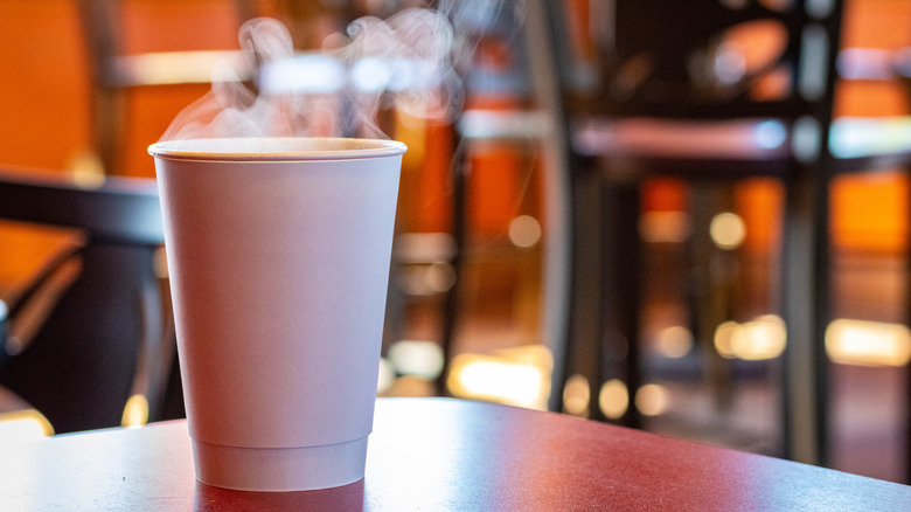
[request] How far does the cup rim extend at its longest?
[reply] 0.093 m
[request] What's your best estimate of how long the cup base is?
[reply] 0.057 m
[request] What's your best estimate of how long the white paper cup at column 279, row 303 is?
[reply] 0.118 m
